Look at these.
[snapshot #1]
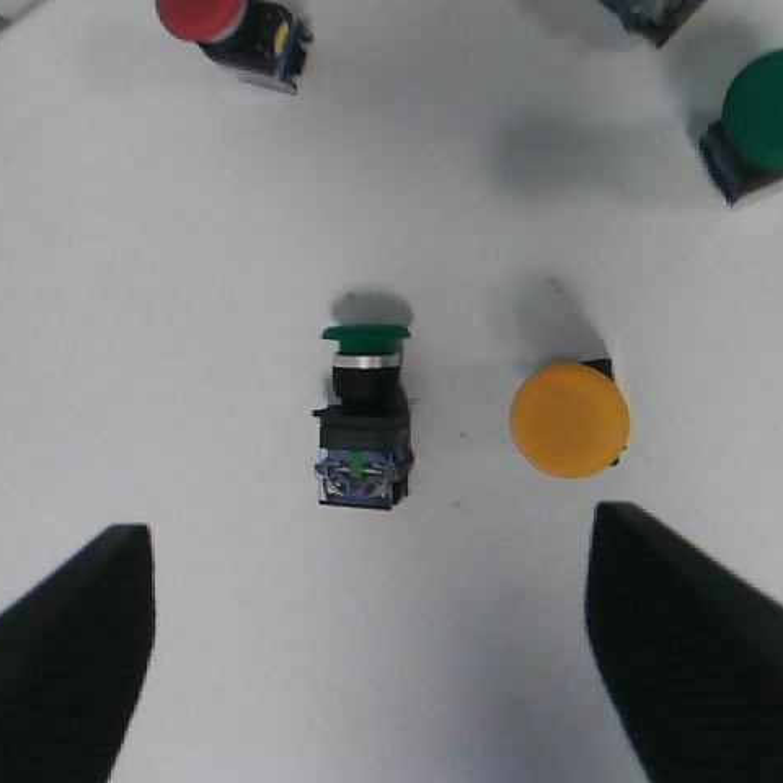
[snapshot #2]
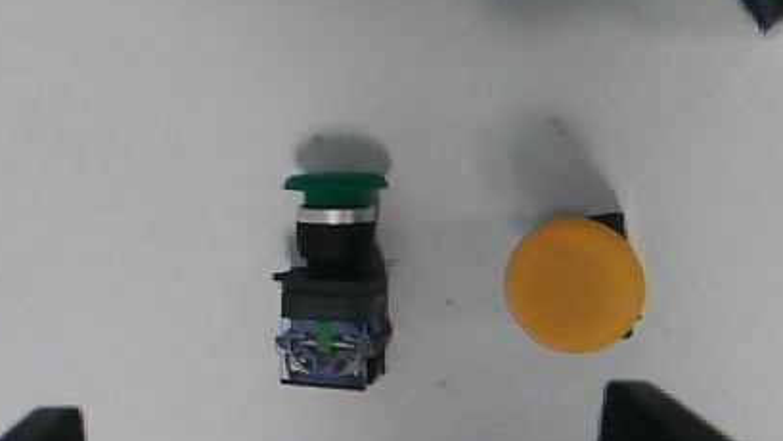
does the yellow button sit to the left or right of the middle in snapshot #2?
right
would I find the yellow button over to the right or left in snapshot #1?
right
